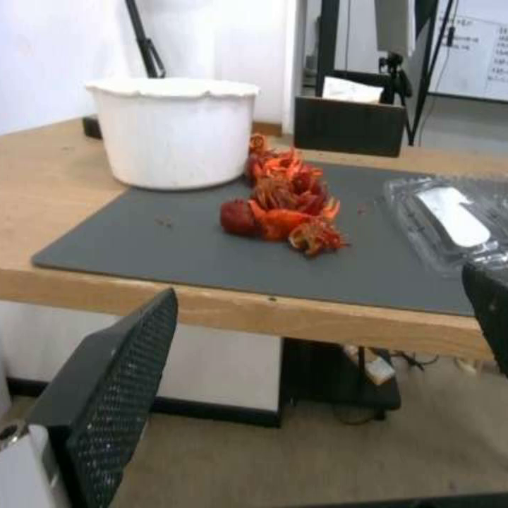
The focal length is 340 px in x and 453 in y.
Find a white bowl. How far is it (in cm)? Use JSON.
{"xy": [175, 132], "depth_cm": 39.3}
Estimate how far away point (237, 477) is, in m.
1.025
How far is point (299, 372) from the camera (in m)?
1.257
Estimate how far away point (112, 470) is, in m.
0.081
